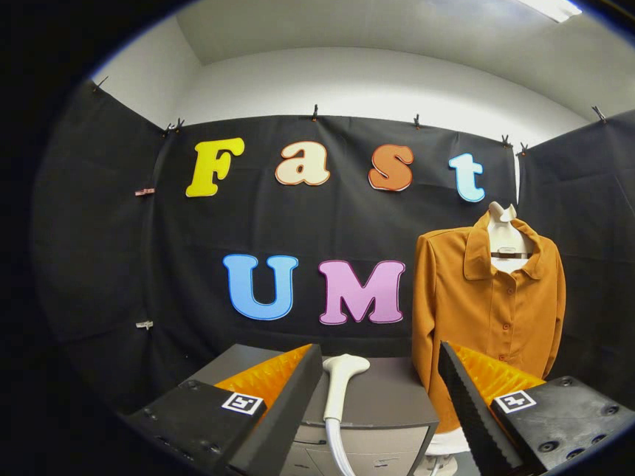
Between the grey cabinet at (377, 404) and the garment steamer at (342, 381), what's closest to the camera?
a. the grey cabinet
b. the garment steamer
a
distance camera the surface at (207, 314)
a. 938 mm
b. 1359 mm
a
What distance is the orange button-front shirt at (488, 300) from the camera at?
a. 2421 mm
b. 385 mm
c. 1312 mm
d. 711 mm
b
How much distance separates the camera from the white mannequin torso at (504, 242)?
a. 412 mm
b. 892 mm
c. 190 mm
a
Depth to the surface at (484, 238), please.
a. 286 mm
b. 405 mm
b
